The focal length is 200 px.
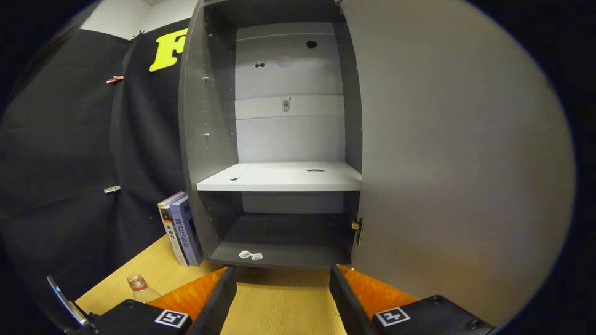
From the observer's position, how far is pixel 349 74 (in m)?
0.445

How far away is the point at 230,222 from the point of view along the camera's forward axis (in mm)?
518

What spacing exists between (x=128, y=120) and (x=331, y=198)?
0.992m

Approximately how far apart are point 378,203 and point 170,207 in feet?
1.428

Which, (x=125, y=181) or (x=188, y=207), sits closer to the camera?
(x=188, y=207)

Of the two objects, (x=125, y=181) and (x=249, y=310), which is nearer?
(x=249, y=310)

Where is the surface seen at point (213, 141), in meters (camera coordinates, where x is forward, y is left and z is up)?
(0.416, 0.192, 0.070)

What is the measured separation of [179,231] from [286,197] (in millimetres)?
353

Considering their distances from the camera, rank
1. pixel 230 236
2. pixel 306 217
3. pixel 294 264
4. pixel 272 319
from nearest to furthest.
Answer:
pixel 272 319 → pixel 294 264 → pixel 230 236 → pixel 306 217

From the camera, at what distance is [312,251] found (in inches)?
16.77

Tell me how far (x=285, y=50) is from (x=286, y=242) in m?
0.650

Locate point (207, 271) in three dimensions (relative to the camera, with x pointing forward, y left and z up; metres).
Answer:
(0.404, 0.232, -0.304)

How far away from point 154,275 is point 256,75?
2.384ft

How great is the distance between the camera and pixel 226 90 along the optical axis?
0.483 meters

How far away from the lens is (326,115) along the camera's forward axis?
1.829ft

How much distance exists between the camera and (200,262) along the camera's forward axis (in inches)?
16.65

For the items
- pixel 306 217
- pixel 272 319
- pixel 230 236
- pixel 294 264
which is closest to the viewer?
pixel 272 319

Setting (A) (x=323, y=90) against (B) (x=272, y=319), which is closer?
(B) (x=272, y=319)

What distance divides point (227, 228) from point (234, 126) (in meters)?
0.335

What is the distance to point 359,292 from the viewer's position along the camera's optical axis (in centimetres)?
9.0

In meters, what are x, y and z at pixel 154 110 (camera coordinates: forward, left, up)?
(0.666, 0.621, 0.305)

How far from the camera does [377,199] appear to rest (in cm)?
27.9

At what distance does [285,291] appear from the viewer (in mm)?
360
